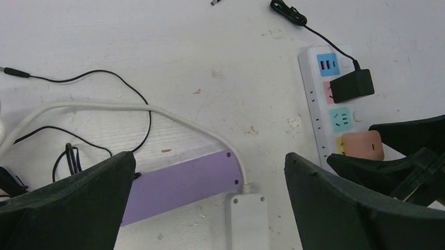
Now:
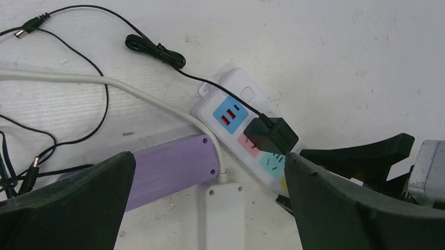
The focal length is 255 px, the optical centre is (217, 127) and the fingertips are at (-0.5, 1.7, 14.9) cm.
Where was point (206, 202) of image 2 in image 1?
[230, 210]
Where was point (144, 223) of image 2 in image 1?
[179, 228]
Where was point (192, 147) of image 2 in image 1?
[217, 160]
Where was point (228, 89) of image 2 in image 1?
[250, 112]
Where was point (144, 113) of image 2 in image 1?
[179, 133]
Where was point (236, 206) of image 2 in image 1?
[259, 215]
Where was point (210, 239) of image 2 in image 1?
[236, 245]
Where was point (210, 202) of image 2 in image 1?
[234, 209]
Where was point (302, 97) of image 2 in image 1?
[322, 118]
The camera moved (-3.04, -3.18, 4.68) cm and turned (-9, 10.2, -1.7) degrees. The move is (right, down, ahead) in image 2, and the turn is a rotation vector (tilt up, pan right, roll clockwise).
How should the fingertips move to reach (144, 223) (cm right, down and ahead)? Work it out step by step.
Match in image 1: (179, 228)
Lens distortion: small
With the camera's turn undone = (179, 228) rotated by (9, -10.2, 1.7) degrees = (131, 185)
Shift in y = 185 - 223 = -38 px
Pixels from centre = 185 - 127 = 58 px
Depth = (focal length · move down - pixels from centre · move ahead) / shift = (255 · (-3.18) - 58 · 4.68) / (-38) = (-810.9 - 271.44) / (-38) = -1082.34 / (-38) = 28.5 cm
Right of the camera = (x - centre x) · depth / focal length = (144 - 217) · 28.5 / 255 = -8.2 cm
Down from the camera = (y - centre y) · depth / focal length = (223 - 127) · 28.5 / 255 = 10.7 cm
Offset = (right, down, depth) - fingertips = (-8.2, 10.7, 28.5) - (-0.5, 1.7, 14.9) = (-7.7, 9.0, 13.6) cm
Would the fingertips close on that exact spot? no
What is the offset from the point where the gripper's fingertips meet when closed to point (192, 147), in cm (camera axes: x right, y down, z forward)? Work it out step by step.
Match in image 1: (217, 160)
Lens distortion: small
With the camera's turn undone = (217, 160) rotated by (9, -10.2, 1.7) degrees = (171, 119)
Shift in y = 119 - 147 = -28 px
Pixels from centre = 119 - 127 = -8 px
Depth = (focal length · move down - pixels from centre · move ahead) / shift = (255 · (-3.18) - (-8) · 4.68) / (-28) = (-810.9 - (-37.44)) / (-28) = -773.46 / (-28) = 27.6 cm
Right of the camera = (x - centre x) · depth / focal length = (192 - 217) · 27.6 / 255 = -2.7 cm
Down from the camera = (y - centre y) · depth / focal length = (147 - 127) · 27.6 / 255 = 2.2 cm
Offset = (right, down, depth) - fingertips = (-2.7, 2.2, 27.6) - (-0.5, 1.7, 14.9) = (-2.2, 0.5, 12.7) cm
Would the fingertips close on that exact spot? no
